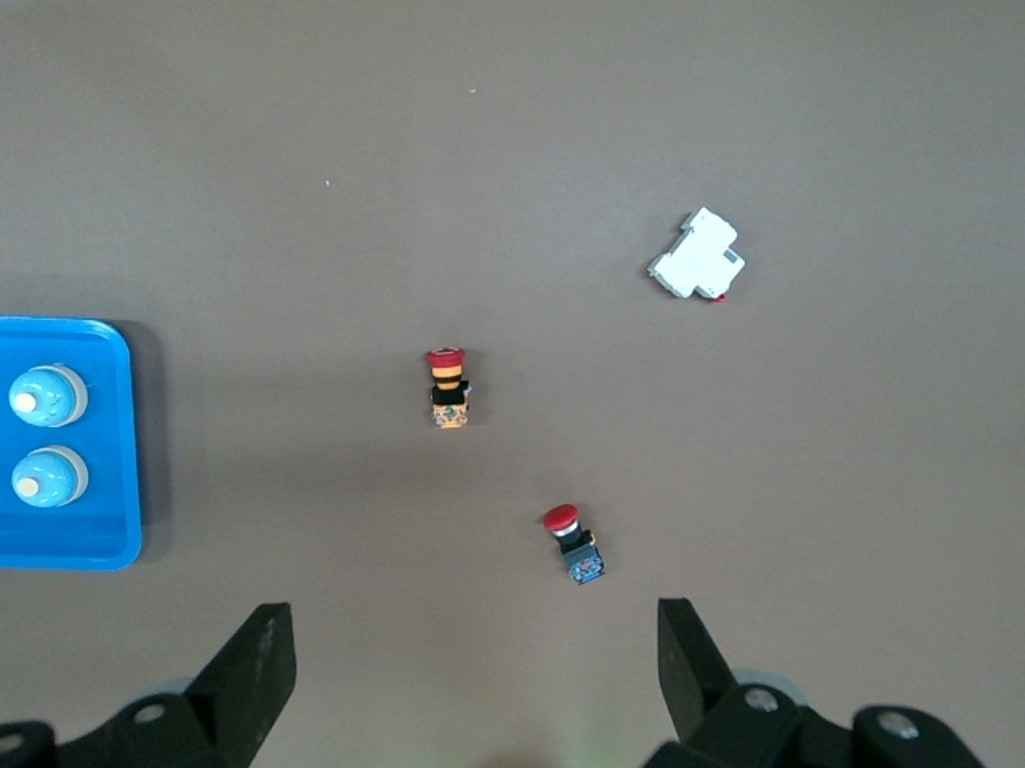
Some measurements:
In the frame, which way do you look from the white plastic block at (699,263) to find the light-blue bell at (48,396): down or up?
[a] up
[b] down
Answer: [b] down
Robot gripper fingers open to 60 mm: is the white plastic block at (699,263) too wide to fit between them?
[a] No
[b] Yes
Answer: [b] Yes
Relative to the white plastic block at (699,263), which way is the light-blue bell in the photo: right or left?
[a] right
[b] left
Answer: [b] left
